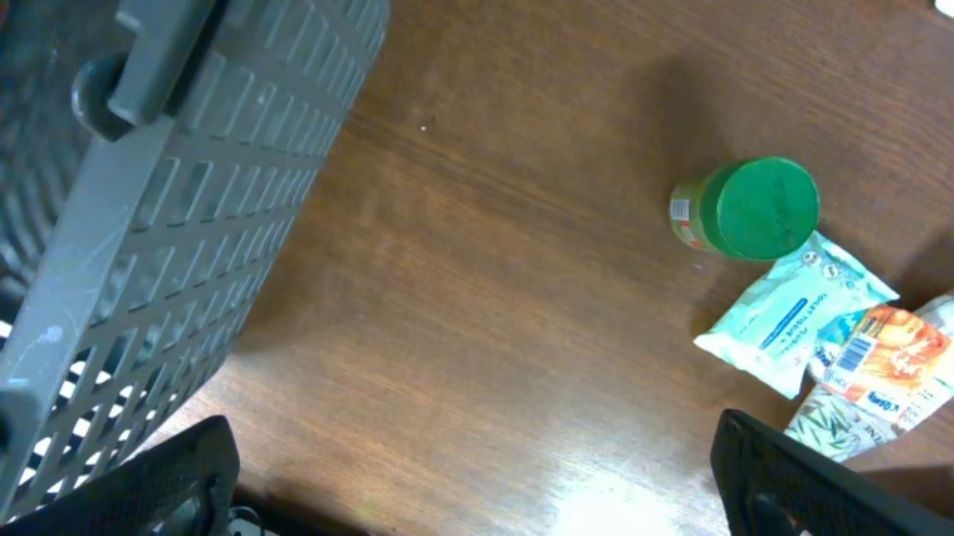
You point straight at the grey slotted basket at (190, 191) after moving 10.5 centimetres left and 2.0 centimetres up.
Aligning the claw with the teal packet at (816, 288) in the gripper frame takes 24.4 centimetres right and 9.3 centimetres down.
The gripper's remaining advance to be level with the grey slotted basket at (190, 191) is 9.9 centimetres.
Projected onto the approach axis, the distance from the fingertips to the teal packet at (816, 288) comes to 23.5 centimetres.
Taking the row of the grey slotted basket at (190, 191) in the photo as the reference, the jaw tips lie below it.
